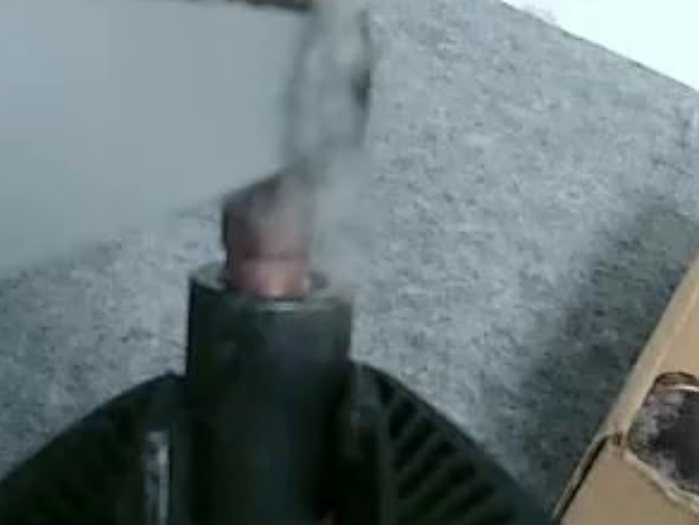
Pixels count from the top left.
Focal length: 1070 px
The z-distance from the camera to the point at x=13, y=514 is 97mm.
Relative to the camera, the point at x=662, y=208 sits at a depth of 426mm.
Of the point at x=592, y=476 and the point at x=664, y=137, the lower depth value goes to the point at x=592, y=476.
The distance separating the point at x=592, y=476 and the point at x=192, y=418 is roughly 142mm.
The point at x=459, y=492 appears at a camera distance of 104mm.
